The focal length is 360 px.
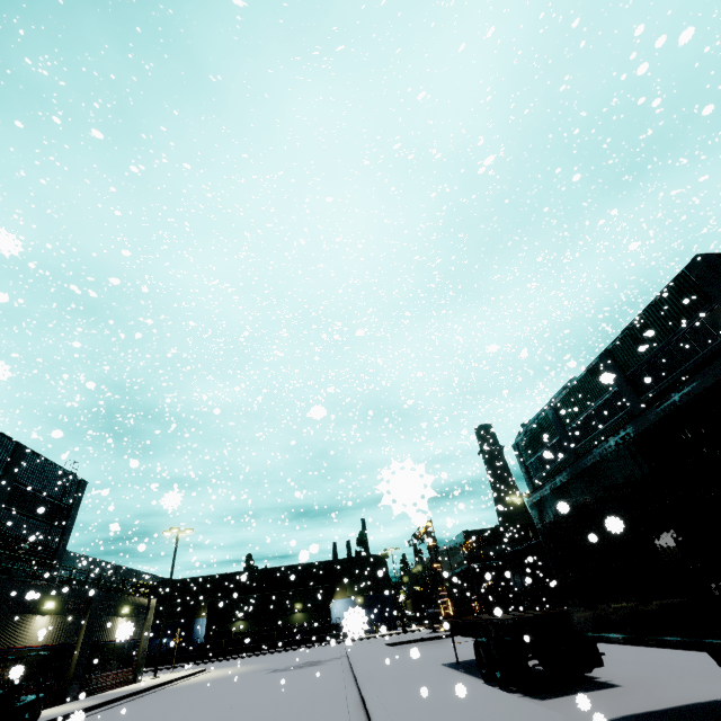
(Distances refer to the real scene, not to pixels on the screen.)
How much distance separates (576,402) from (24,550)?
1691 inches

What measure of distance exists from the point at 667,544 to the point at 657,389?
21.6m

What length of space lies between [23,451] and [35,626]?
1446 centimetres

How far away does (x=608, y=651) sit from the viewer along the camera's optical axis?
12.3m

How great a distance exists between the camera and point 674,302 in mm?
20469

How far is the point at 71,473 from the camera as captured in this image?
3134 cm

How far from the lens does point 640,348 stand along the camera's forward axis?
26.1 ft

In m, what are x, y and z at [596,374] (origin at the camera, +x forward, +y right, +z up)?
(26.58, 17.40, -1.04)

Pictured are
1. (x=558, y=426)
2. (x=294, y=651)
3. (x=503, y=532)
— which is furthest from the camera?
(x=503, y=532)

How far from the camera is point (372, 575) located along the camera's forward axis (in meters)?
60.9

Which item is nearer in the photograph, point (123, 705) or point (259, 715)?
point (259, 715)

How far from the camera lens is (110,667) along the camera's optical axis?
22.8m

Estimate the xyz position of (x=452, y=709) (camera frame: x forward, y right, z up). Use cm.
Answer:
(685, 174, -662)

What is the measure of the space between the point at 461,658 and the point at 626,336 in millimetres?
21418

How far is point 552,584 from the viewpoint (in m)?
13.6

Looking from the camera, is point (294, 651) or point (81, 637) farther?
point (294, 651)

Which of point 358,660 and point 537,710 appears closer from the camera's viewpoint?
point 537,710

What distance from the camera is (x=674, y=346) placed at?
20.8m

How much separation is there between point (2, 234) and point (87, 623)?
28369 millimetres

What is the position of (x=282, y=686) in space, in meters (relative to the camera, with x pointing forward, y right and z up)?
(15.29, -3.32, -13.83)

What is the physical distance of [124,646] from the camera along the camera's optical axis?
2439 centimetres

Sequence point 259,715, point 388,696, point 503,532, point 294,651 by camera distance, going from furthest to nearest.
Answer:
1. point 503,532
2. point 294,651
3. point 259,715
4. point 388,696

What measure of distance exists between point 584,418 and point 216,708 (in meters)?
28.5
